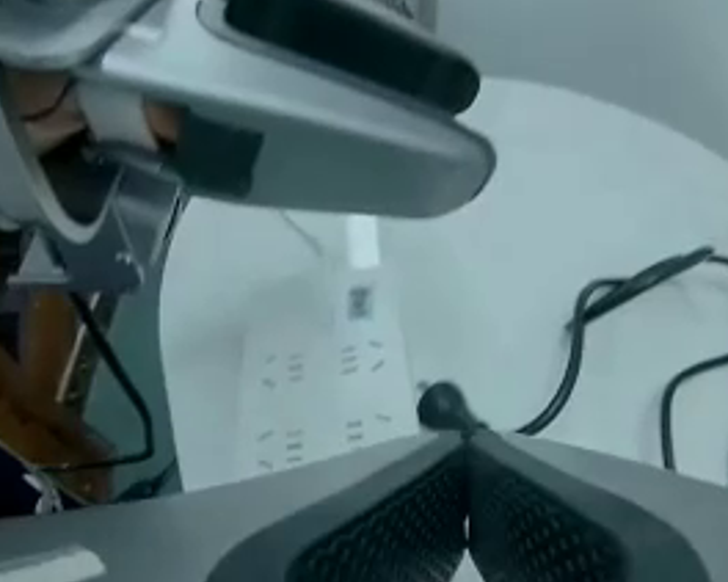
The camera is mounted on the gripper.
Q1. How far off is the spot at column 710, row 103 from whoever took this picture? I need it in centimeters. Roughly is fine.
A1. 38 cm, roughly.

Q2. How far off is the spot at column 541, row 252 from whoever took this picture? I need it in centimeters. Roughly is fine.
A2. 29 cm, roughly.

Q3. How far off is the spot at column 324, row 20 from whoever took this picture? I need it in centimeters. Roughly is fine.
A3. 13 cm, roughly.

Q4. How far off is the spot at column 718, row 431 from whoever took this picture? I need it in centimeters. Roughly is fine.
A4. 18 cm, roughly.

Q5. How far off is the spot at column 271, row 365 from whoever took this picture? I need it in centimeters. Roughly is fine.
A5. 25 cm, roughly.

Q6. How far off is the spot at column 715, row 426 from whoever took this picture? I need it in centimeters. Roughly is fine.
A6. 18 cm, roughly.

